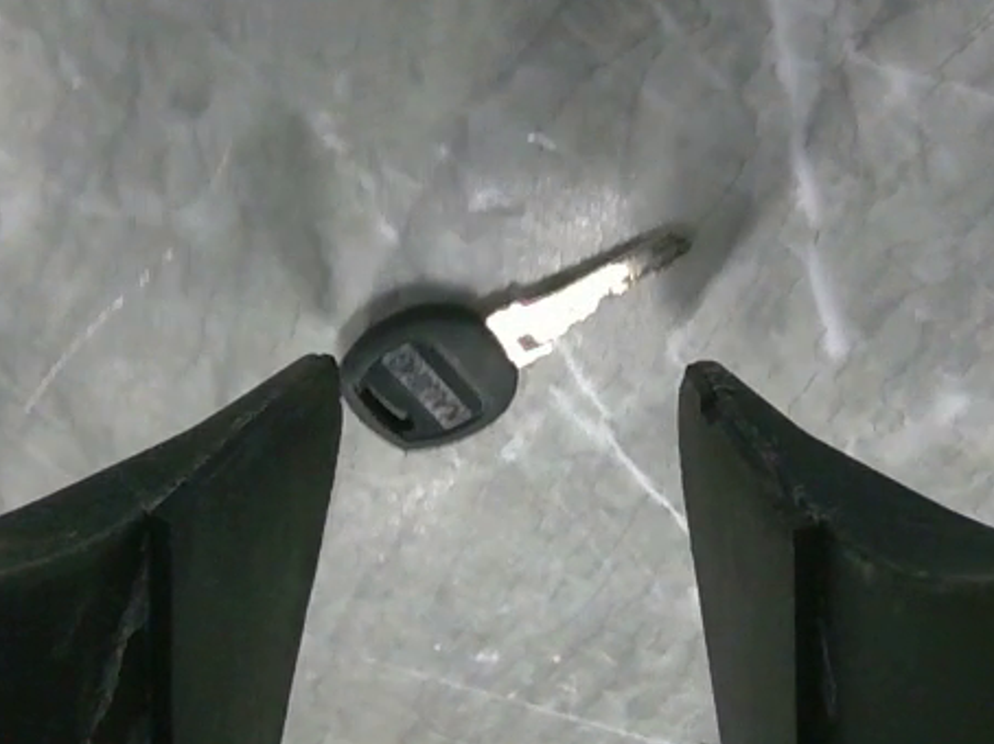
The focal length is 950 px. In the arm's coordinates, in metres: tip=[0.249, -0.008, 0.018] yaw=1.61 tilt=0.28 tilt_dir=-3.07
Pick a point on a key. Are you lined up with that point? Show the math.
Key: at (436, 362)
Spot straight below the gripper: (514, 327)
Error right in the picture ~ -0.013 m
Error up in the picture ~ -0.004 m
Picture right, in the arm's axes = (cos(yaw), sin(yaw)) = (cos(1.61), sin(1.61)) = (-0.039, 0.999)
Picture up, in the arm's axes = (-sin(yaw), cos(yaw)) = (-0.999, -0.039)
Move = error right * picture right + error up * picture up = -0.013 * (-0.039, 0.999) + (-0.004) * (-0.999, -0.039) = (0.005, -0.013) m
Target = tip + move = (0.249, -0.008) + (0.005, -0.013) = (0.254, -0.021) m
Length of the move = sqrt(0.005**2 + (-0.013)**2) = 0.014 m
Lined up (within 0.02 m)? 0.014 < 0.02, so yes
